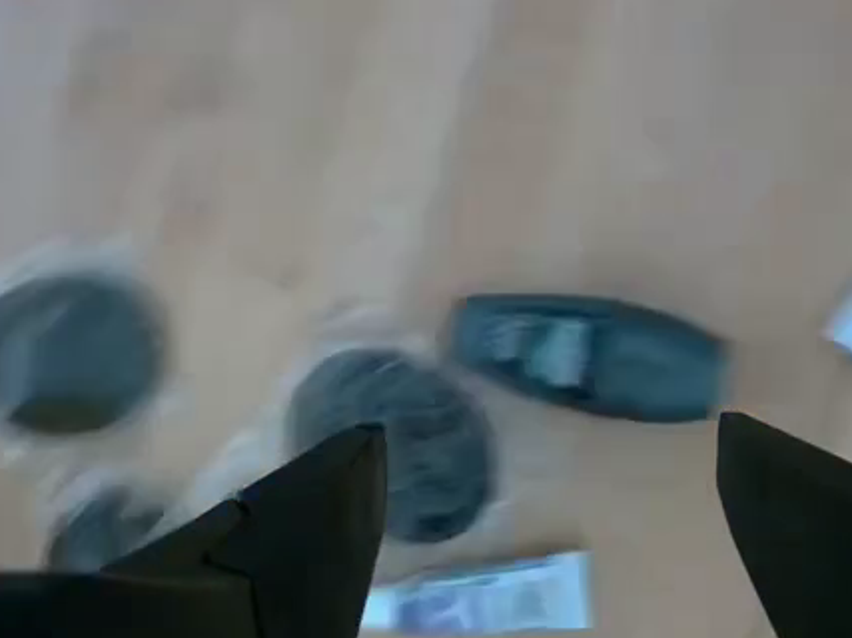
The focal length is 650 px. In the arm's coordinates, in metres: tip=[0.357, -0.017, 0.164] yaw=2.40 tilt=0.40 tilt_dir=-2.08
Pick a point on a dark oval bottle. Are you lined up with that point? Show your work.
Dark oval bottle: pixel (587, 357)
Where the gripper would land: (550, 387)
Offset right in the picture ≈ 0.014 m
Offset up in the picture ≈ 0.011 m
Picture right, in the arm's axes = (cos(yaw), sin(yaw)) = (cos(2.40), sin(2.40)) = (-0.737, 0.675)
Picture up, in the arm's axes = (-sin(yaw), cos(yaw)) = (-0.675, -0.737)
Move = offset right × picture right + offset up × picture up = 0.014 × (-0.737, 0.675) + 0.011 × (-0.675, -0.737) = (-0.018, 0.001) m
Goal = tip + move = (0.357, -0.017) + (-0.018, 0.001) = (0.339, -0.016) m
Distance to move = √((-0.018)² + 0.001²) = 0.018 m
Lined up (within 0.02 m)? 0.018 < 0.02, so yes
